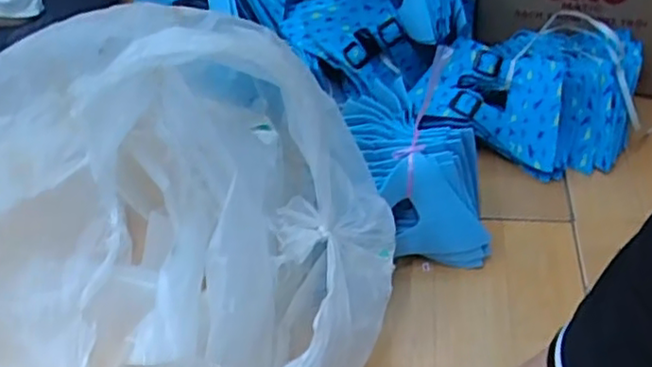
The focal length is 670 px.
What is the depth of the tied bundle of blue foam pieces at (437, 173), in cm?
72.3
